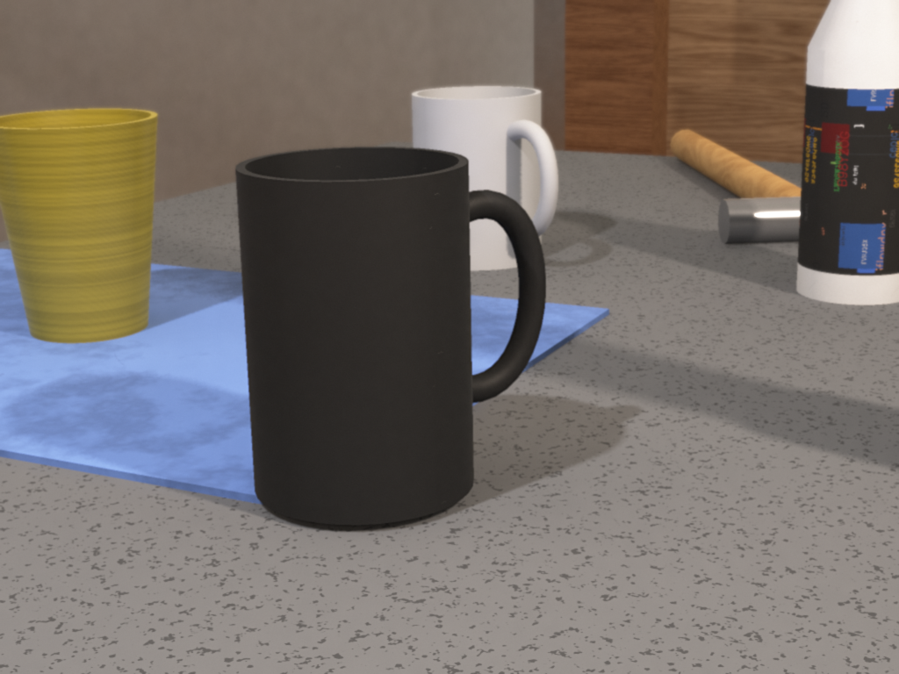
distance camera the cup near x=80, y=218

64.3 cm.

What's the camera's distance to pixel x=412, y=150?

48.5 cm.

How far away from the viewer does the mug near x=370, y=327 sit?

43.4 cm.

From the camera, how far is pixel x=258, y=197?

43.5 cm.

